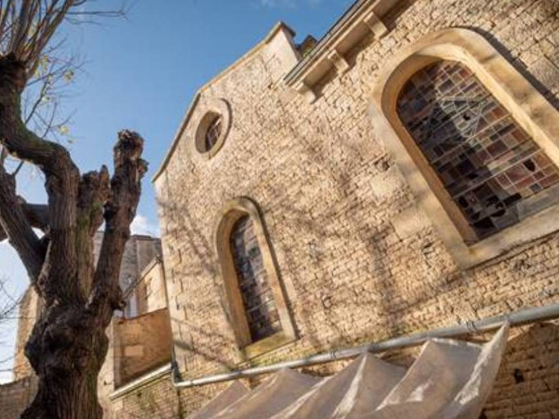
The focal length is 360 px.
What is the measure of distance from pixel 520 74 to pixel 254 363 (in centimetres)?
536

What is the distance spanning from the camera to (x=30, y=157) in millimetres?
3784

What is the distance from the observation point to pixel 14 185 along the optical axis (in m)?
3.85

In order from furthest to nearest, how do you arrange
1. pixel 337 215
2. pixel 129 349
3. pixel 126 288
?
1. pixel 126 288
2. pixel 129 349
3. pixel 337 215

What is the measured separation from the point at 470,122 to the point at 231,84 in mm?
5292

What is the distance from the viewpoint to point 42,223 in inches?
164

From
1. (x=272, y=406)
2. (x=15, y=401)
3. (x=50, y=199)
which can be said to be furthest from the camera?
(x=15, y=401)

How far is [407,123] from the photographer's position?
550cm

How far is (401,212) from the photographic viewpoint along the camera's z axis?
4.98 meters

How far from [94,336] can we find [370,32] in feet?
18.7

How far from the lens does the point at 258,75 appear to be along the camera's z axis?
777 cm

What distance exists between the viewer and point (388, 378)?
13.3 ft

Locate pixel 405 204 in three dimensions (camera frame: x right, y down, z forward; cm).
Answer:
(161, -6, 495)

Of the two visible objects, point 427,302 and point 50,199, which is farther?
point 427,302

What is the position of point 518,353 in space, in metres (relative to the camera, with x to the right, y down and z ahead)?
(2.33, 1.42, 3.91)

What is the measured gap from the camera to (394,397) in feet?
10.8

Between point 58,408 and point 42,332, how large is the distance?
0.69 meters

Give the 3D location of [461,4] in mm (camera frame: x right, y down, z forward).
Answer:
(2327, -2667, 5074)

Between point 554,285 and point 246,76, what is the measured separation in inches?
258

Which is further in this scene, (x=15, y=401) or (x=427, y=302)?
(x=15, y=401)

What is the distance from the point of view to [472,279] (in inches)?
170

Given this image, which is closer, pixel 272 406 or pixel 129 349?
pixel 272 406

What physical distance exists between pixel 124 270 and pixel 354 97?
16.0 metres
